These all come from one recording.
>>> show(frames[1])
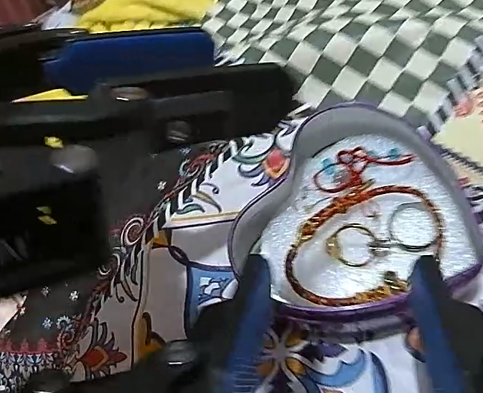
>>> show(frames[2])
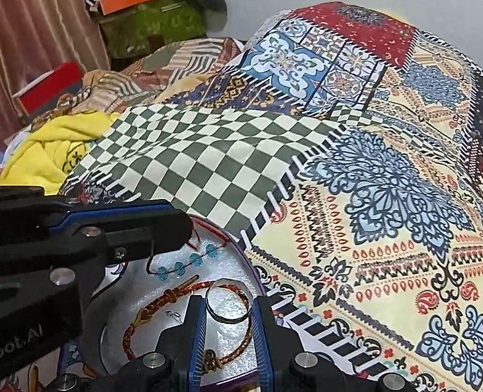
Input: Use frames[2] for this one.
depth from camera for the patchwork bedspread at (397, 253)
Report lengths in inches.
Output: 5.8
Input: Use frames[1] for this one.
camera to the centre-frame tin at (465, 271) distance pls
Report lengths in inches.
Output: 5.8
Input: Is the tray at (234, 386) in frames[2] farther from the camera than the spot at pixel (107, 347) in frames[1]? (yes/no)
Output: no
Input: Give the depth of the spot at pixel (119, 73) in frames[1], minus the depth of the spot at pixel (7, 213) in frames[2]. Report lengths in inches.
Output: 1.9
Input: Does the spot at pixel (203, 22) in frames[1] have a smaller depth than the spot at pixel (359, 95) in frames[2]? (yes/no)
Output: yes
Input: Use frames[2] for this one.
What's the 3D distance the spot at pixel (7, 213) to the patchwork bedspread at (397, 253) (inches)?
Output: 7.6
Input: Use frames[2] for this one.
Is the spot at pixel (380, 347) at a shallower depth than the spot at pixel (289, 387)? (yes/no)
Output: no
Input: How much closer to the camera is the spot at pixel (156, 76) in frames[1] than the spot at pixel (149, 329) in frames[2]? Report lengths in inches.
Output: 1.2
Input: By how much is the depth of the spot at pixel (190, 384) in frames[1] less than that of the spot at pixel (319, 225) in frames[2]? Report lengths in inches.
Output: 3.5
